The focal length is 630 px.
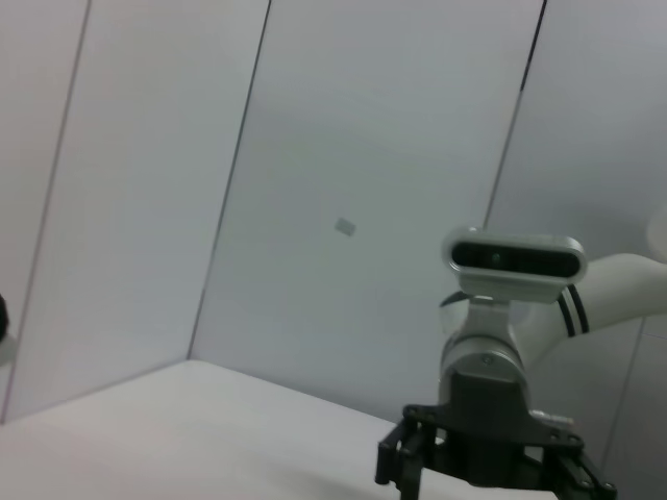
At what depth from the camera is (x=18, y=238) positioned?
0.571 metres

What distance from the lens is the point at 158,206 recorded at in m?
0.773

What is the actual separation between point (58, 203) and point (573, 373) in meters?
0.734

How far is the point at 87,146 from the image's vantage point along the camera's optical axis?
24.58 inches

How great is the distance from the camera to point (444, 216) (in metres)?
0.939

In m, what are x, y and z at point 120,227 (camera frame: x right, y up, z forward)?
(-0.230, 0.028, 0.712)

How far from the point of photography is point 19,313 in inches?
23.51

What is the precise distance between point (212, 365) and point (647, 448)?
2.160 feet

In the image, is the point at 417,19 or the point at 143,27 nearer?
the point at 143,27

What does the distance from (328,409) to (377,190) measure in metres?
0.330

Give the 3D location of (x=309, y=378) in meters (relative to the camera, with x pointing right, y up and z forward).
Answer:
(-0.027, -0.193, 0.973)

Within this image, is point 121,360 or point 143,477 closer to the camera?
point 143,477

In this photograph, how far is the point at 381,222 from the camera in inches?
37.25

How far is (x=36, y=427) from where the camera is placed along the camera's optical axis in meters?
0.635

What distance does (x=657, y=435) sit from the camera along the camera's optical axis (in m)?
0.933

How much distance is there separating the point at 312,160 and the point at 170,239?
24.8cm

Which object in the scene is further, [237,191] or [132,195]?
[237,191]

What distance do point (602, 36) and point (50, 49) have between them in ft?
2.414

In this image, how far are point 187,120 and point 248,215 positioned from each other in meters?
0.214

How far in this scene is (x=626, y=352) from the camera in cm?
92.9

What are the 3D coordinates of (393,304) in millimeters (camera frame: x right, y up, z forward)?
(101, -78, 955)
